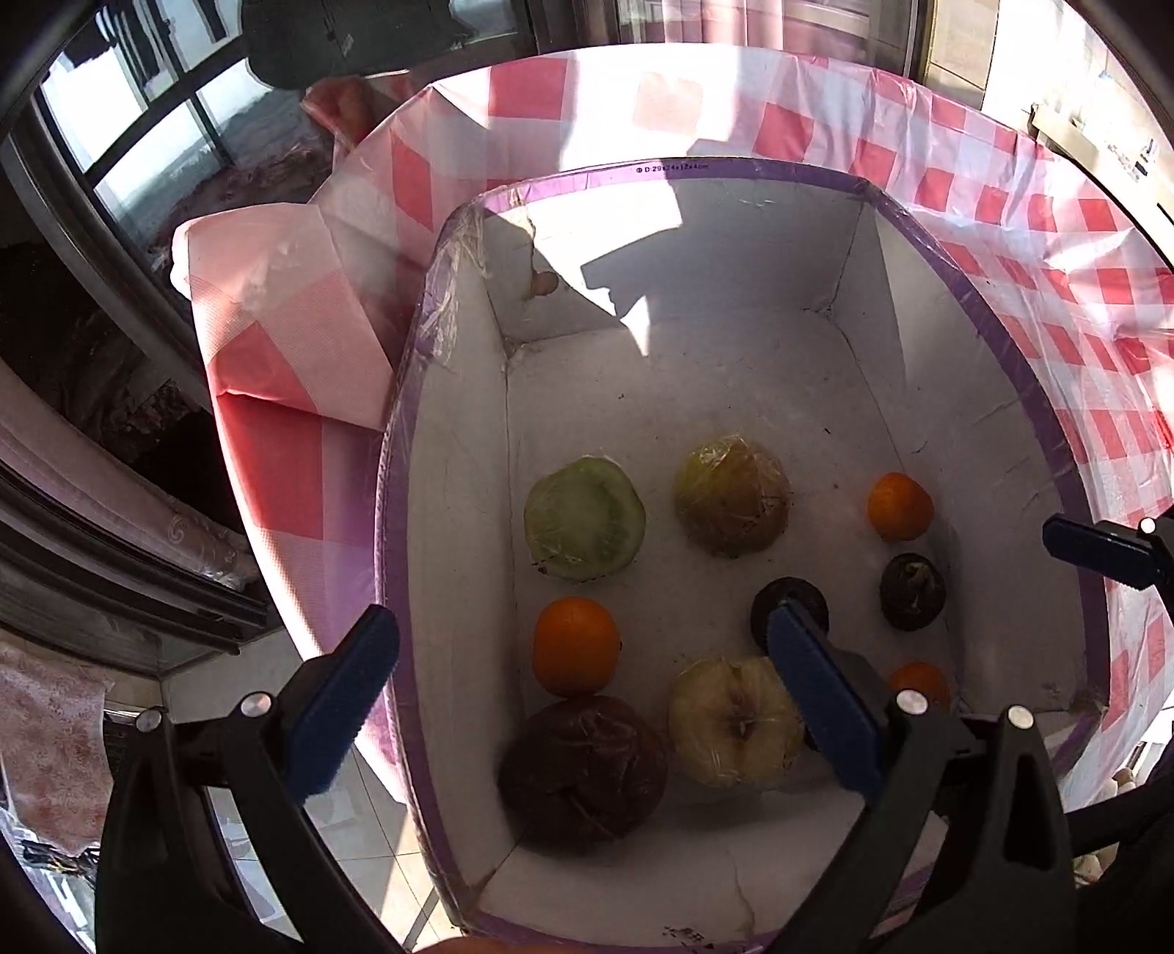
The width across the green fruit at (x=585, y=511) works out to 5.6 cm.
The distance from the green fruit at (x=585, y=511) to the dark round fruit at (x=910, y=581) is 17.1 cm.
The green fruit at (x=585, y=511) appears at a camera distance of 20.7 cm.
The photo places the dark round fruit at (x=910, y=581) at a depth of 18.2 cm.
